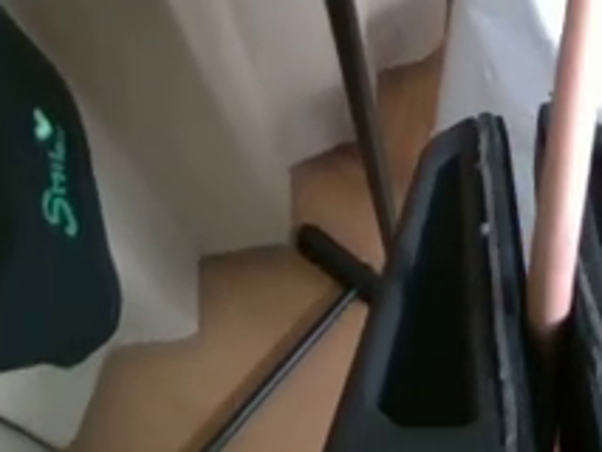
1. Of the surface at column 462, row 230 and the surface at column 128, row 40, which has the smaller depth?
The surface at column 462, row 230
2. How far is the surface at column 230, row 374 from where the picture was taken? Roughly is fine.
Approx. 51 inches
3. Is the surface at column 255, row 238 at less than 100 inches from the camera?
Yes
4. For the surface at column 128, row 238 and the surface at column 66, row 38, whose distance to the camera is larger?
The surface at column 128, row 238
